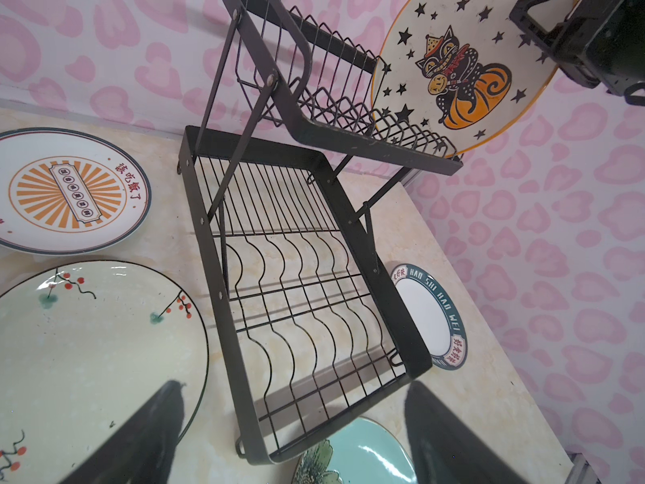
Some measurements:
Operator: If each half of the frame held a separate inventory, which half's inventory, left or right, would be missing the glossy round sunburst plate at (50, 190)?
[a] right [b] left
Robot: a
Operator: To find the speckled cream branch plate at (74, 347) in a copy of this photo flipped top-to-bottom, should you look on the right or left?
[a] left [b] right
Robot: a
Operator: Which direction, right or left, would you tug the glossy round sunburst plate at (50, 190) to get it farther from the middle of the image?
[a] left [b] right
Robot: a
